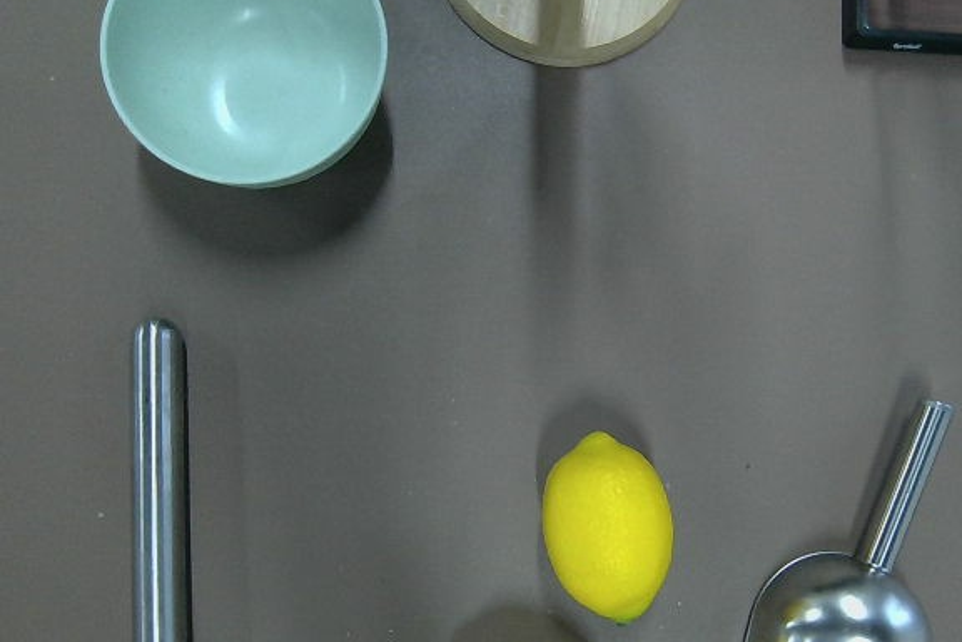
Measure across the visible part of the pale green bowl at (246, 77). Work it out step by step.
True size ≈ 12.9 cm
Edge pixels: (106, 80), (383, 80)
Size in the image = 383 − 106 = 277 px
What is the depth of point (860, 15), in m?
0.43
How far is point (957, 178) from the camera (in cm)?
44.2
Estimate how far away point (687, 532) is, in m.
0.42
